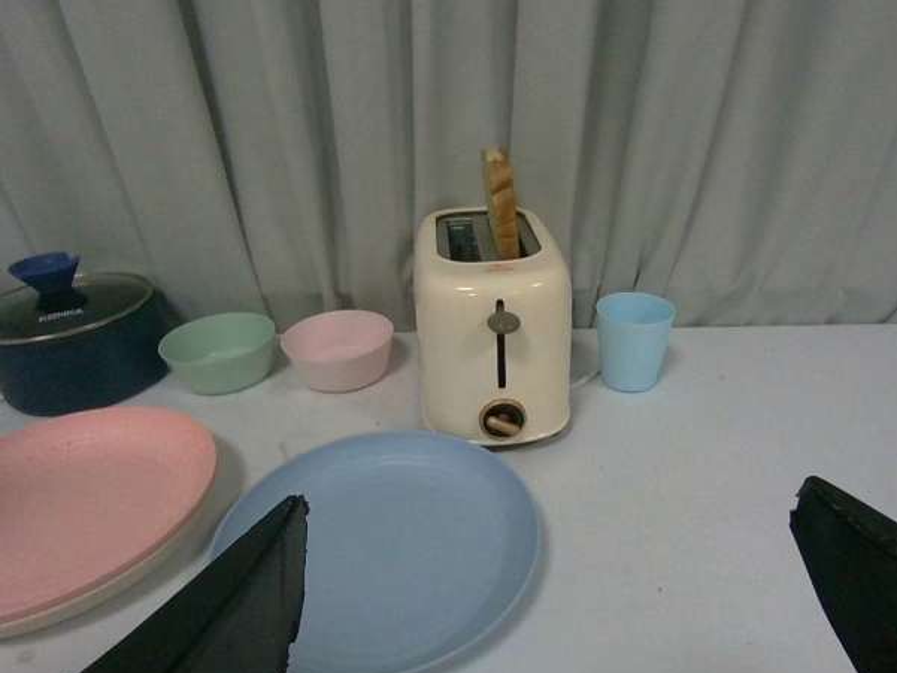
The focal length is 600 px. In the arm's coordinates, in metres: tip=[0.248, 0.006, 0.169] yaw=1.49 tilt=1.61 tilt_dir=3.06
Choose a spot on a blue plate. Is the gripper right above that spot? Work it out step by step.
Blue plate: at (381, 551)
Where the gripper would land: below the picture
Error right in the picture ≈ -0.086 m
Error up in the picture ≈ 0.238 m
Picture right, in the arm's axes = (cos(yaw), sin(yaw)) = (cos(1.49), sin(1.49)) = (0.081, 0.997)
Picture up, in the arm's axes = (-sin(yaw), cos(yaw)) = (-0.997, 0.081)
Move = error right * picture right + error up * picture up = -0.086 * (0.081, 0.997) + 0.238 * (-0.997, 0.081) = (-0.244, -0.066) m
New position = tip + move = (0.248, 0.006) + (-0.244, -0.066) = (0.004, -0.060) m
Distance to move = sqrt((-0.244)^2 + (-0.066)^2) = 0.253 m
Lined up (within 0.02 m)? 0.253 >= 0.02, so no
